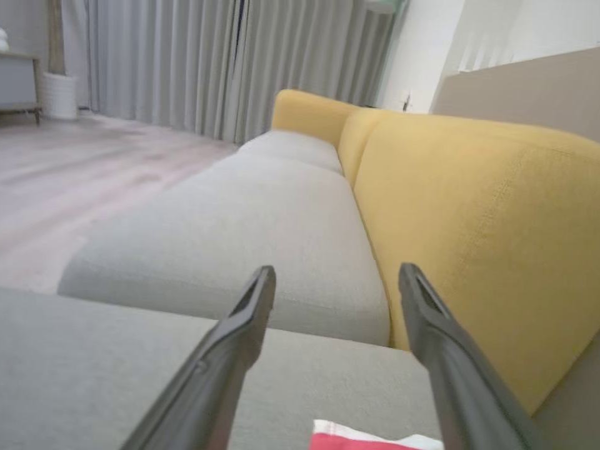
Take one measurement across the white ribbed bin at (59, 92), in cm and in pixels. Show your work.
True size ≈ 33.3 cm
Edges: (59, 75), (59, 118)
Apparent size = 118 − 75 = 43 px
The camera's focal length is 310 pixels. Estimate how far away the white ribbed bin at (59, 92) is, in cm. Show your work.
Distance = focal length × true size ÷ apparent size = 310 × 33.3 ÷ 43 = 240.1 cm
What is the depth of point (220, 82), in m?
3.100
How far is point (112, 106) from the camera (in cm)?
311.4
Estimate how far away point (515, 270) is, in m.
0.430
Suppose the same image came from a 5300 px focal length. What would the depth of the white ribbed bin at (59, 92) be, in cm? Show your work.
Distance = focal length × true size ÷ apparent size = 5300 × 33.3 ÷ 43 = 4104.4 cm
